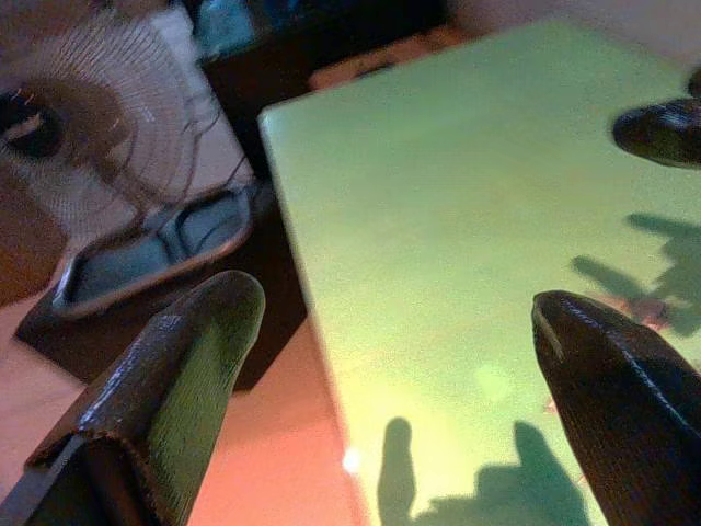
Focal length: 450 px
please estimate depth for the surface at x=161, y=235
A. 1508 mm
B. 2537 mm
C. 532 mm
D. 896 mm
D
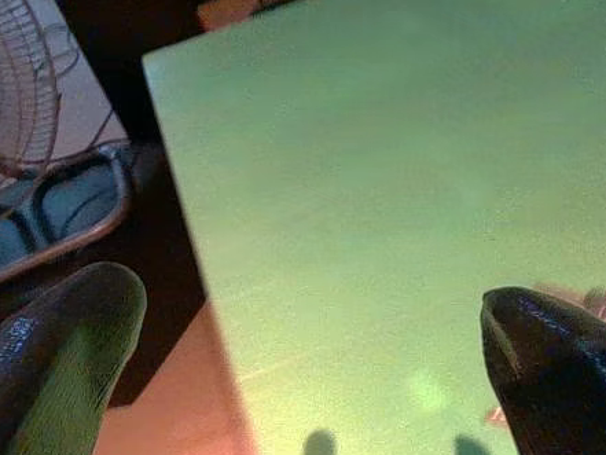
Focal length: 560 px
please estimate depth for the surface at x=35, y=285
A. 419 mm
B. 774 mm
B
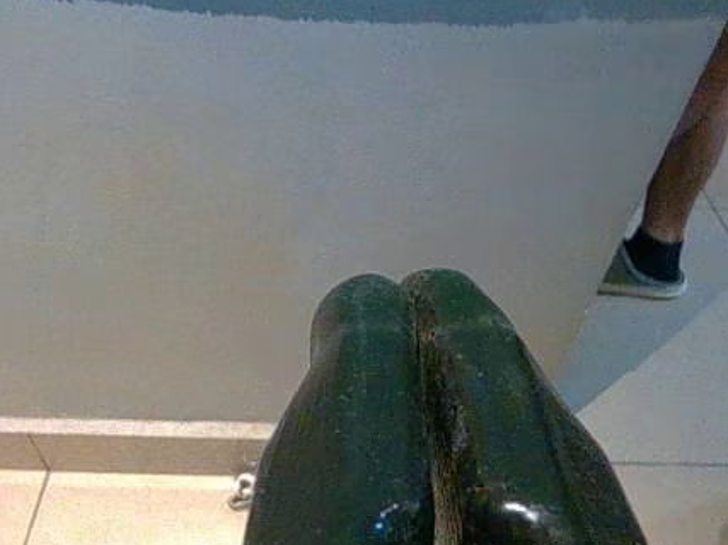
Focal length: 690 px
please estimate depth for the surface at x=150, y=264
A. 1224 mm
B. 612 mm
B
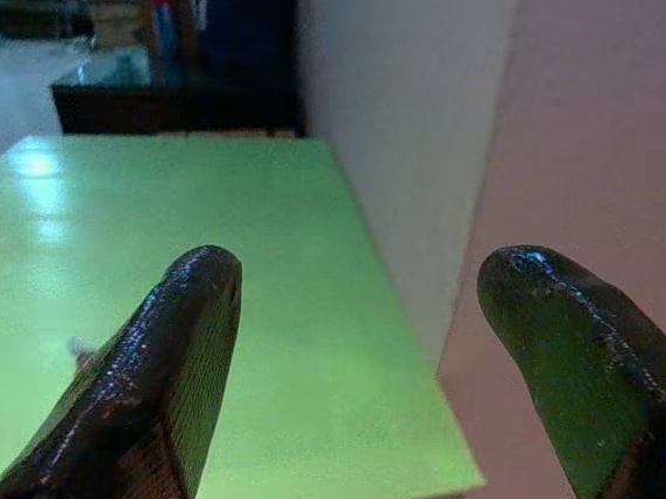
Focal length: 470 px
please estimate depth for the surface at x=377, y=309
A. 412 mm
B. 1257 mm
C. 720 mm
A
